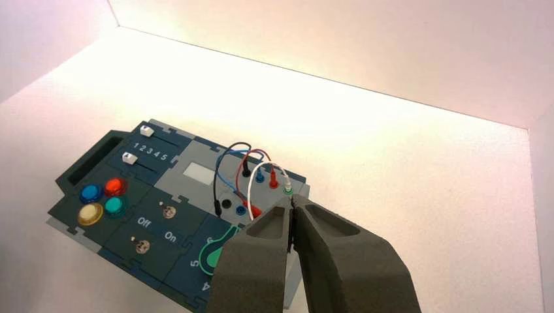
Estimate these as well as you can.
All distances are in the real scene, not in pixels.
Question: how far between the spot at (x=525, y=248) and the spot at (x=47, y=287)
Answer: around 27.8 inches

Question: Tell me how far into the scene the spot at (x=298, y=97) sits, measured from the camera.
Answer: around 25.2 inches

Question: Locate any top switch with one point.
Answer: (x=170, y=212)

